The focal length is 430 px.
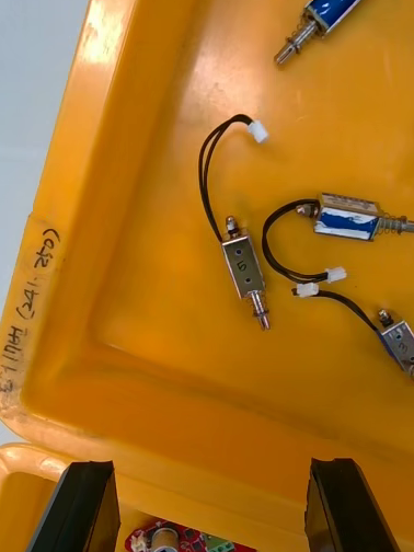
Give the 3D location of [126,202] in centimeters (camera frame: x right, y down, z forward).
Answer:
(-4.0, -3.7, 21.6)

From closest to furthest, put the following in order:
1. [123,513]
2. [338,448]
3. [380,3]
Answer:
[380,3], [338,448], [123,513]

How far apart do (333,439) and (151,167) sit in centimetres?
17.7

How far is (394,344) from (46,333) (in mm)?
168

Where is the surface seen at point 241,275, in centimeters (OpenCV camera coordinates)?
(1.7, 0.0, 20.9)

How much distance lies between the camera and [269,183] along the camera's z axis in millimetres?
211

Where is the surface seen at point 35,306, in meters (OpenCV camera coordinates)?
(-0.069, 0.012, 0.174)

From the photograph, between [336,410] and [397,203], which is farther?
[336,410]

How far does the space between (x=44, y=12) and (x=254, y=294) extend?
16.6cm

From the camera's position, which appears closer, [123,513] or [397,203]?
[397,203]

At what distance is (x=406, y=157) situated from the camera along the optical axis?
0.669 ft

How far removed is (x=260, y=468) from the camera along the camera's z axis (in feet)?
0.644

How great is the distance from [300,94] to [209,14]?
5.5cm

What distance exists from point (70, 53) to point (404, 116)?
16.1 centimetres

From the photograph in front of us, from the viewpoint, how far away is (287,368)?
0.238 meters

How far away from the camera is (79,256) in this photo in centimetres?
18.4

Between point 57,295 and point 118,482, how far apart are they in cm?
8.4

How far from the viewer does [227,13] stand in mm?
192

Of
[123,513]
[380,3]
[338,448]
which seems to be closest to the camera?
[380,3]

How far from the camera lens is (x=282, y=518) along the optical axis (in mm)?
186

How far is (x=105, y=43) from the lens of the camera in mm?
150

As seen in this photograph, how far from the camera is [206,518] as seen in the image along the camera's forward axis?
0.187m

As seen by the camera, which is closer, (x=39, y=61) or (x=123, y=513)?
(x=39, y=61)
